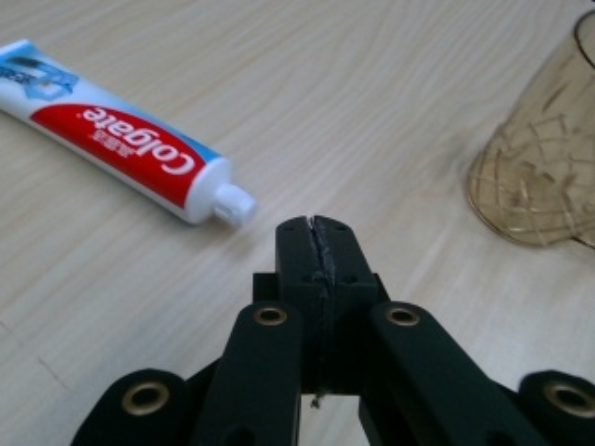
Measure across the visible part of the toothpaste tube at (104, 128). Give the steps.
Physical size ≈ 3.7 cm
Edge pixels: (87, 159), (121, 101)
Size in the image = √((121 - 87)² + (159 - 101)²) = 67 px
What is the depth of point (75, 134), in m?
0.21
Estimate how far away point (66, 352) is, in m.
0.18
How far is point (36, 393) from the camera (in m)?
0.17
